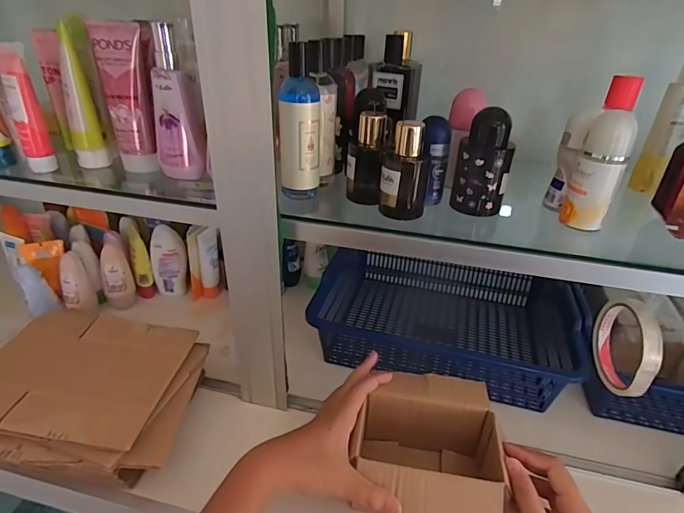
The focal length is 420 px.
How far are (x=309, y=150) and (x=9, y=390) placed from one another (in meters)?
0.38

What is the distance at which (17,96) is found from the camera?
44.6 cm

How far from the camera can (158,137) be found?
1.522ft

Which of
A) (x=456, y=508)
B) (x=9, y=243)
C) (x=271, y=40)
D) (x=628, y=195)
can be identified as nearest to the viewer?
(x=271, y=40)

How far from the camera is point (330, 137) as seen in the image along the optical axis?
452 millimetres

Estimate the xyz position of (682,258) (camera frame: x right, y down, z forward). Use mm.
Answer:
(348, 2, 425)

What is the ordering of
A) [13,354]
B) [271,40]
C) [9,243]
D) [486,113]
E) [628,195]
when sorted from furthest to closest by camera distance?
[9,243], [628,195], [13,354], [486,113], [271,40]

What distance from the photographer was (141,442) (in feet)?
1.30

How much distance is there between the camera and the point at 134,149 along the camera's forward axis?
0.49 m

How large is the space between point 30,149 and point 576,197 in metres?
0.58

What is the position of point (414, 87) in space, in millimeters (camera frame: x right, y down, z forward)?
(93, -217, 533)

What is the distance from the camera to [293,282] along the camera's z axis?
0.73 m

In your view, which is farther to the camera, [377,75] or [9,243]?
[9,243]

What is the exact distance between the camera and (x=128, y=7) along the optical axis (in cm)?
77.9

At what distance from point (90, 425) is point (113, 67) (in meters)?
0.37

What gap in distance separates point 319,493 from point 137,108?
17.49 inches

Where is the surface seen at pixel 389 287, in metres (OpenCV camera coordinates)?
(0.085, 0.055, 0.744)

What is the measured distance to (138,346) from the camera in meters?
0.49

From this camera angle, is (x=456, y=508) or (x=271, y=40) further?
(x=456, y=508)

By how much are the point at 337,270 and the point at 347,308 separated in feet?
0.30

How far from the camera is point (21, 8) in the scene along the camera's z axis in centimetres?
101.3

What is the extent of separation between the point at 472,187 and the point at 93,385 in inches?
17.22
